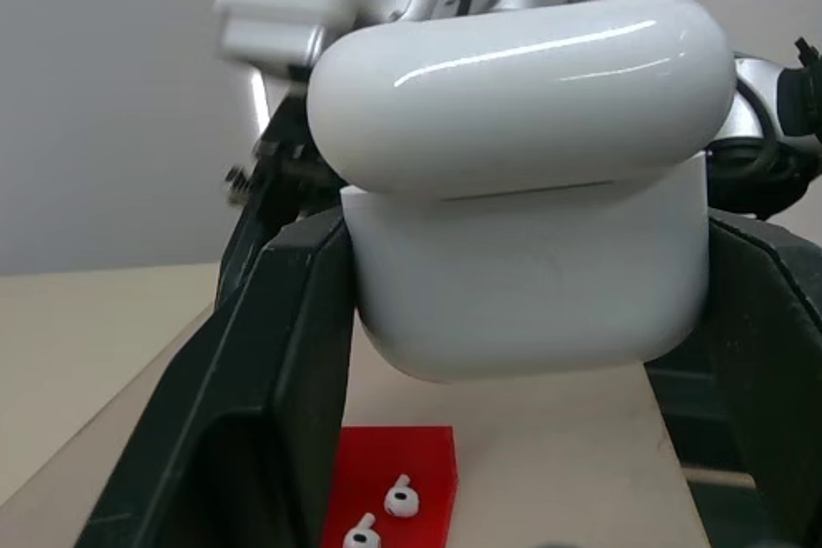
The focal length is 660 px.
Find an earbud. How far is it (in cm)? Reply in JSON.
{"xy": [403, 502], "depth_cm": 32.2}
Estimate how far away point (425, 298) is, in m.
0.091
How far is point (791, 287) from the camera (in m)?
0.072
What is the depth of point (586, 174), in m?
0.080
